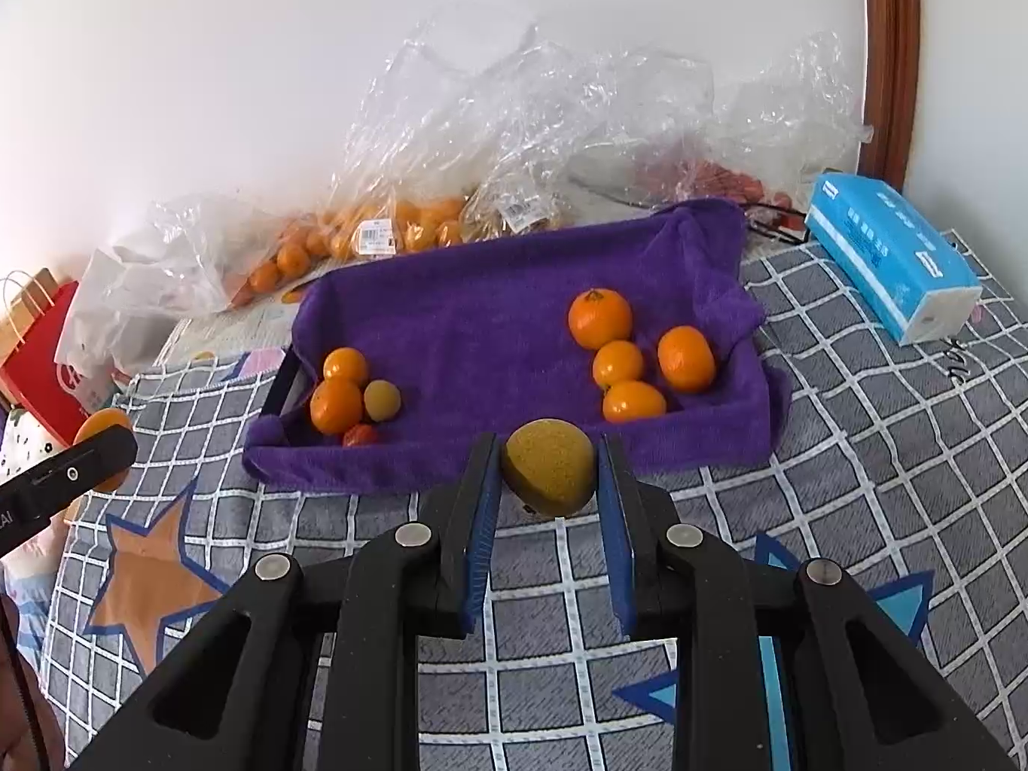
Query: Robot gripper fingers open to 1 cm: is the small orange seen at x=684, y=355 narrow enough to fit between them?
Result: No
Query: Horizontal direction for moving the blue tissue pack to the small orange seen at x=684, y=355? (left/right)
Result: left
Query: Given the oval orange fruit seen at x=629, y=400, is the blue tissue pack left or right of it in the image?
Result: right
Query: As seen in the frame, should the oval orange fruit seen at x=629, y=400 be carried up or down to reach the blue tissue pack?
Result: up
